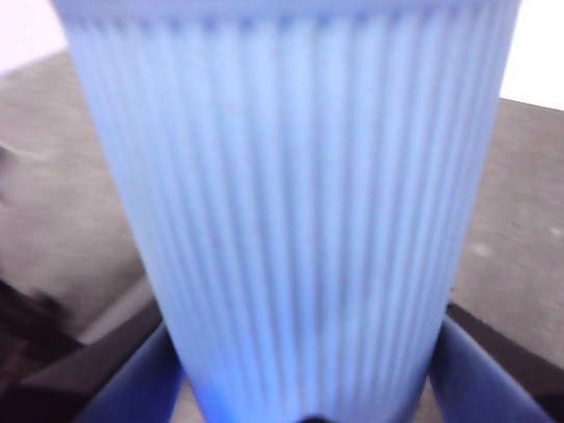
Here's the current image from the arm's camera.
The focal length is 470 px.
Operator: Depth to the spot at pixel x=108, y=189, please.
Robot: 0.560 metres
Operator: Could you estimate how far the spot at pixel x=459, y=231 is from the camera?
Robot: 0.076 metres
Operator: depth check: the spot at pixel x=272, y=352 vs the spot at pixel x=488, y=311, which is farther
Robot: the spot at pixel x=488, y=311
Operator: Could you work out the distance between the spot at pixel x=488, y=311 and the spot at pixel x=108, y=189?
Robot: 0.431 metres
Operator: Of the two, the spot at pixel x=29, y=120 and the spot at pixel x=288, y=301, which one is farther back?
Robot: the spot at pixel x=29, y=120
